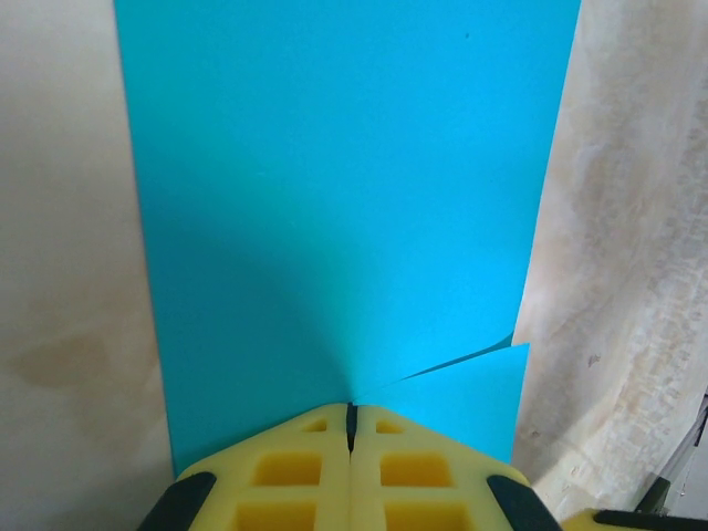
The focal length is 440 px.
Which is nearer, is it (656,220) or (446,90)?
(446,90)

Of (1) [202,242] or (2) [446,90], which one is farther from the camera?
(2) [446,90]

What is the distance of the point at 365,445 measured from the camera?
0.07 m

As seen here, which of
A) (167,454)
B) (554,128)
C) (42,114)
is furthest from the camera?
(554,128)

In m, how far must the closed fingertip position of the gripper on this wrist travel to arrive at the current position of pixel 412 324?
0.03

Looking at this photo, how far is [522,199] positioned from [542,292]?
0.04m

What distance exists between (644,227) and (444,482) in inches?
7.34

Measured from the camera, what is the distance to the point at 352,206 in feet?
0.26

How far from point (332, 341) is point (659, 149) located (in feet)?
0.60

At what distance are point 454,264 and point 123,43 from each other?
8.0cm

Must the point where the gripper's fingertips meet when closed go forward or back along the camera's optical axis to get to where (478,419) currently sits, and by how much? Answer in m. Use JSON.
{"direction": "forward", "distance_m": 0.041}

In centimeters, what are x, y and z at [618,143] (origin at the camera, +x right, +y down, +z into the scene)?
(9.8, -4.5, 15.5)

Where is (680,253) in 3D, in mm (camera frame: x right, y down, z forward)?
(201, -9, 259)

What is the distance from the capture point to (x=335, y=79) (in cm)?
7.1

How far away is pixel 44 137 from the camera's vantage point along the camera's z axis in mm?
48

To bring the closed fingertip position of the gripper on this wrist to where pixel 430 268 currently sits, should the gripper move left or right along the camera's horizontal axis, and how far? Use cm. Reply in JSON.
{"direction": "right", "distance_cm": 1.9}

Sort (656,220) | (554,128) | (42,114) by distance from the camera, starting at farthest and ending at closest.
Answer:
(656,220), (554,128), (42,114)

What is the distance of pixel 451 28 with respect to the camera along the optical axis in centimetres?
8.5

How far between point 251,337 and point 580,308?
14.7cm

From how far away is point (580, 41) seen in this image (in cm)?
11.9

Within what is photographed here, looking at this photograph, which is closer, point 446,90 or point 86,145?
point 86,145

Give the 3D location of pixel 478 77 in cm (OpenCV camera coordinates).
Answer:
(2.9, -4.2, 9.5)

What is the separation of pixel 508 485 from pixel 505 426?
9.8cm

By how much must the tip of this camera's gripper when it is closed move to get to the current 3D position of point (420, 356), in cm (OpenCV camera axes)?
(1.7, -1.3, 1.3)

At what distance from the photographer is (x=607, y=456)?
0.886 ft

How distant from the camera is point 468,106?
9.5 cm

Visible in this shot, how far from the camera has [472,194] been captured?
104 mm
